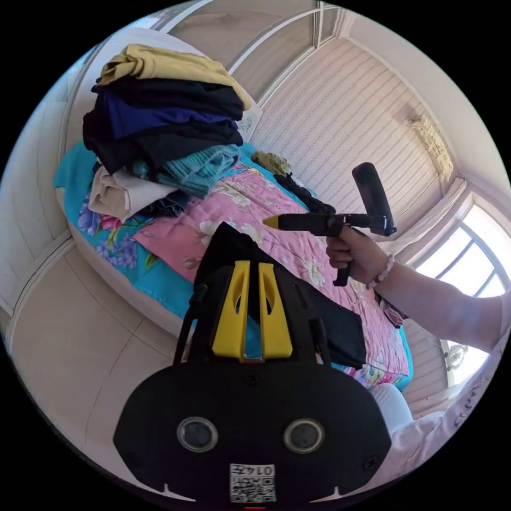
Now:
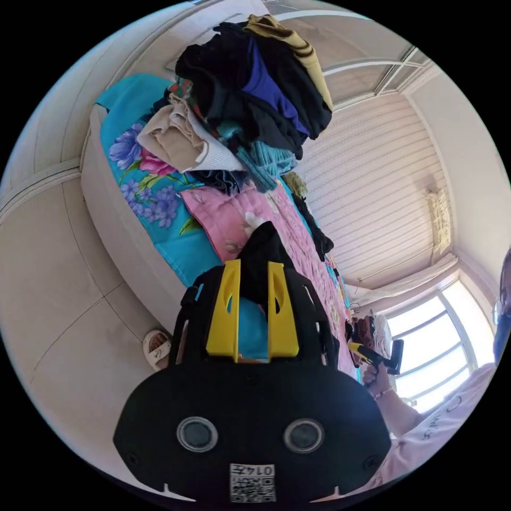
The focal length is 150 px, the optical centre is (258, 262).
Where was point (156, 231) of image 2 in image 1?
[130, 274]
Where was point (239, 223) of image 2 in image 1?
[193, 237]
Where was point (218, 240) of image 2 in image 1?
[175, 263]
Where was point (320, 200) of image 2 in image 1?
[309, 169]
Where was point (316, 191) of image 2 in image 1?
[302, 161]
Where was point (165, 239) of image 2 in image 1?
[137, 278]
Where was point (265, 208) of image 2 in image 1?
[226, 208]
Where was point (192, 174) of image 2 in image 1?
[140, 214]
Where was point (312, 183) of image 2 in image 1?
[294, 156]
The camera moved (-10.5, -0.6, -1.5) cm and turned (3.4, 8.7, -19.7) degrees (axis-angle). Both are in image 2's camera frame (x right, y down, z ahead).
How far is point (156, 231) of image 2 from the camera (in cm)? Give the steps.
Match in image 1: (130, 274)
Lens distortion: too large to triangulate
Depth by eye ≈ 19.3 cm
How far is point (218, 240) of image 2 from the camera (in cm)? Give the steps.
Match in image 1: (175, 263)
Lens distortion: too large to triangulate
Depth by eye ≈ 22.5 cm
